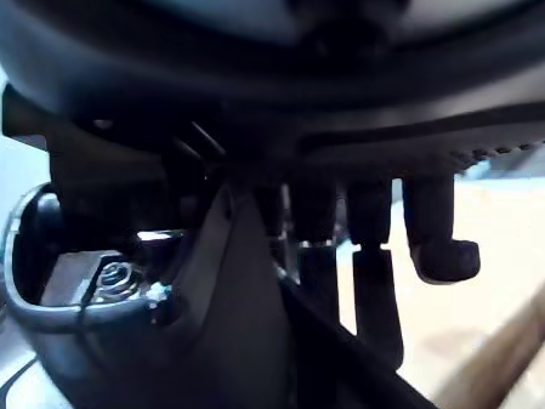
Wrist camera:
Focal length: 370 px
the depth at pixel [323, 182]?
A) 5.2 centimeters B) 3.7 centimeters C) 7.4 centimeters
C
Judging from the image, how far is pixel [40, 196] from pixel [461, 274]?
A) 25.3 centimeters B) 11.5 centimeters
B
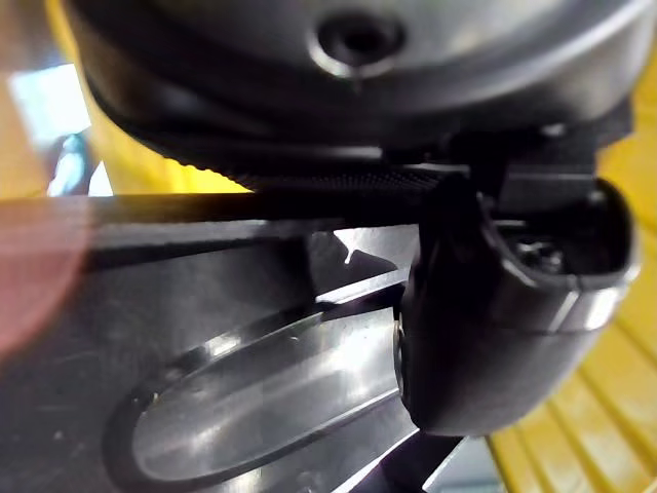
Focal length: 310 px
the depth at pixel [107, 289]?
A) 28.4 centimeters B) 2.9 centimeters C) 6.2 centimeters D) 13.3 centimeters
C
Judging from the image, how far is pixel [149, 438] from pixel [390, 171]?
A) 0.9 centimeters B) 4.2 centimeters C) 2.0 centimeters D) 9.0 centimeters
D
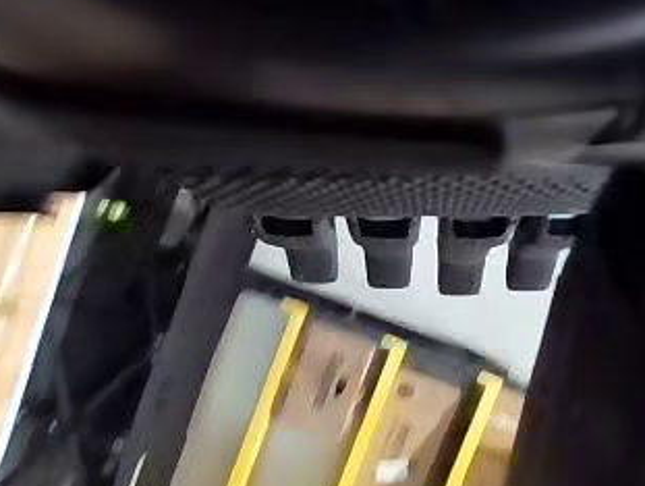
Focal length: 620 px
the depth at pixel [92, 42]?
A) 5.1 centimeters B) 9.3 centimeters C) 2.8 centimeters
A
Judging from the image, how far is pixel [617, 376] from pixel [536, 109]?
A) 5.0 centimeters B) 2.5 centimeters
B
